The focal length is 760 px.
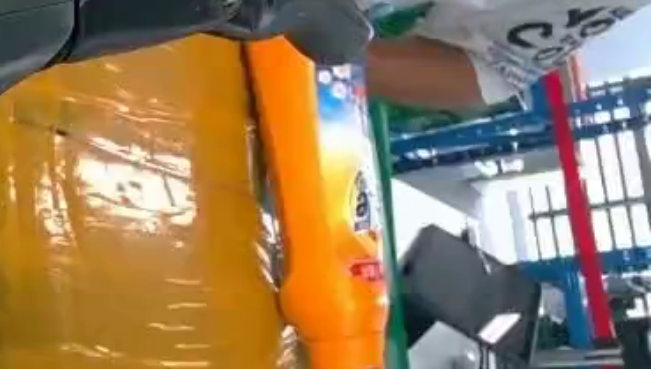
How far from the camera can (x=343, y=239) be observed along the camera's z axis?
1.661 ft

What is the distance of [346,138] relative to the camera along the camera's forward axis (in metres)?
0.522

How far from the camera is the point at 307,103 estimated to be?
20.41 inches

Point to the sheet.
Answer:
(7, 323)

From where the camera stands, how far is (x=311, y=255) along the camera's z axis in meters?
0.506

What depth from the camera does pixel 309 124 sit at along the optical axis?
0.516m

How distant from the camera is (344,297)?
504 mm
